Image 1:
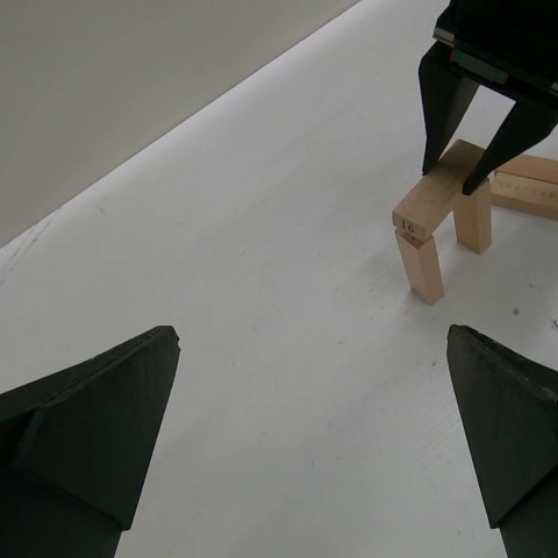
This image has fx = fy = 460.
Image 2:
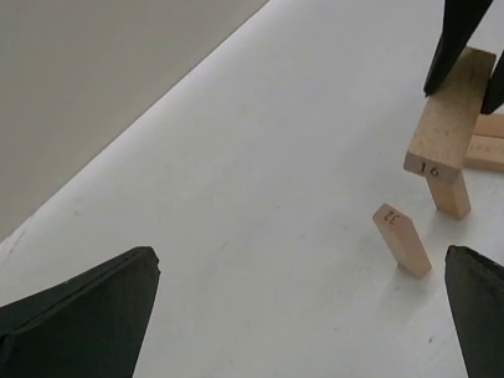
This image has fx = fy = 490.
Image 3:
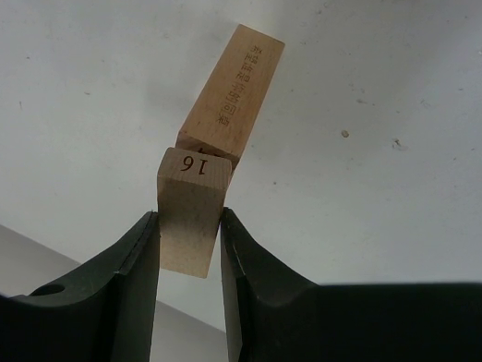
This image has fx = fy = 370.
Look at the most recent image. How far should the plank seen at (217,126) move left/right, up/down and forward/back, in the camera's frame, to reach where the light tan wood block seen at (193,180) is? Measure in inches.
left: 0.3, down: 0.8 and back: 0.4

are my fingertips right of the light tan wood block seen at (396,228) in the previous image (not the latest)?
no

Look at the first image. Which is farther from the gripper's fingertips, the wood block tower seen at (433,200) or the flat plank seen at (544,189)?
flat plank

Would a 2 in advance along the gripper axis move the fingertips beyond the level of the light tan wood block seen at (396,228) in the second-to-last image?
no

